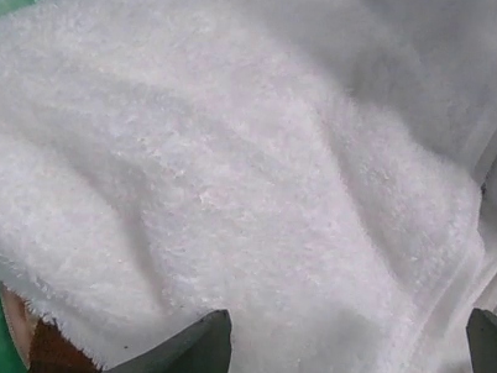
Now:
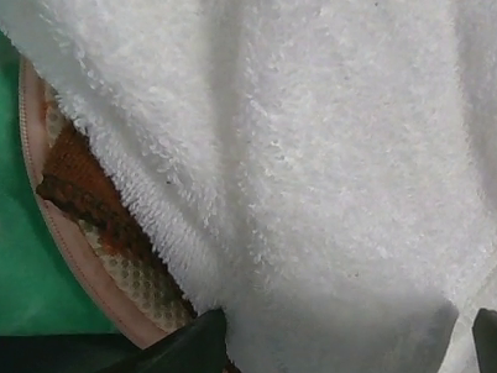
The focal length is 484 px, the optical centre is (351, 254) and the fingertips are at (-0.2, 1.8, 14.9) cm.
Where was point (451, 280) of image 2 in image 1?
[383, 354]
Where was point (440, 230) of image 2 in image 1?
[362, 316]
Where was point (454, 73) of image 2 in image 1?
[340, 185]
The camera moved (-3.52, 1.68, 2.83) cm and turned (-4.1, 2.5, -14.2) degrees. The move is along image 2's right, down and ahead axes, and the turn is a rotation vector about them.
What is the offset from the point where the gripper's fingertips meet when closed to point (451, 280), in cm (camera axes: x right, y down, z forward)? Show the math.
Match in image 1: (383, 354)
Lens distortion: small
Corrected for the turn = (383, 354) rotated by (4.1, -2.5, 14.2) degrees = (341, 321)
Shift in x = 341 - 451 = -110 px
Pixels from centre = 341 - 351 = -10 px
Depth = (focal length * move right - pixels from centre * move ahead) / shift = (484 * (-3.52) - (-10) * 2.83) / (-110) = (-1703.68 - (-28.3)) / (-110) = -1675.38 / (-110) = 15.2 cm
Right of the camera = (x - centre x) * depth / focal length = (451 - 351) * 15.2 / 484 = 3.1 cm
Down from the camera = (y - centre y) * depth / focal length = (280 - 254) * 15.2 / 484 = 0.8 cm
From the fingertips = (right, down, depth) - fingertips = (3.1, 0.8, 15.2) - (-0.2, 1.8, 14.9) = (3.3, -1.0, 0.3) cm
Between the fingers? maybe
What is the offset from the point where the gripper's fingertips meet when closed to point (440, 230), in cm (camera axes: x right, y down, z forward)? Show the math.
Match in image 1: (362, 316)
Lens distortion: small
Corrected for the turn = (362, 316) rotated by (4.1, -2.5, 14.2) degrees = (330, 280)
Shift in x = 330 - 440 = -110 px
Pixels from centre = 330 - 351 = -21 px
Depth = (focal length * move right - pixels from centre * move ahead) / shift = (484 * (-3.52) - (-21) * 2.83) / (-110) = (-1703.68 - (-59.43)) / (-110) = -1644.25 / (-110) = 14.9 cm
Right of the camera = (x - centre x) * depth / focal length = (440 - 351) * 14.9 / 484 = 2.7 cm
Down from the camera = (y - centre y) * depth / focal length = (230 - 254) * 14.9 / 484 = -0.7 cm
From the fingertips = (right, down, depth) - fingertips = (2.7, -0.7, 14.9) - (-0.2, 1.8, 14.9) = (2.9, -2.5, 0.0) cm
Between the fingers? no
